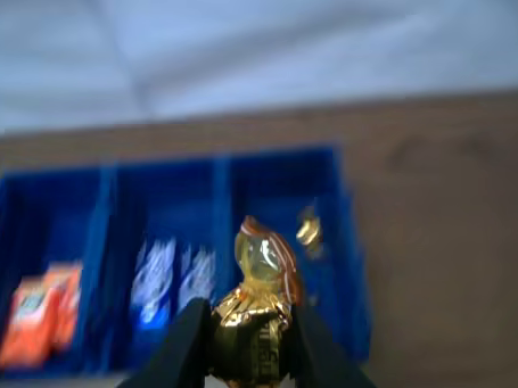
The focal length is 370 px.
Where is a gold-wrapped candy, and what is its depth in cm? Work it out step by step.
Position in the image: (251, 315)
Endpoints: (223, 298), (289, 312)
Size in pixels = sqrt((289 - 223)^2 + (312 - 298)^2) = 67 px
Real size ≈ 1.5 cm
Depth = focal length * real size / size in pixels = 370 * 1.5 / 67 = 8.3 cm
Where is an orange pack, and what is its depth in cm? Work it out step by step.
Position in the image: (25, 348)
Endpoints: (10, 321), (53, 332)
Size in pixels = sqrt((53 - 10)^2 + (332 - 321)^2) = 44 px
Real size ≈ 3.7 cm
Depth = focal length * real size / size in pixels = 370 * 3.7 / 44 = 31.1 cm
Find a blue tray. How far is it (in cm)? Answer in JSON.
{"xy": [33, 233], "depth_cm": 34.6}
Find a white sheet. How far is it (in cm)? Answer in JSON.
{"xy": [30, 54], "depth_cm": 36.0}
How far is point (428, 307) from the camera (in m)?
0.322
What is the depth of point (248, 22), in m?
0.342
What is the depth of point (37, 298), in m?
0.310
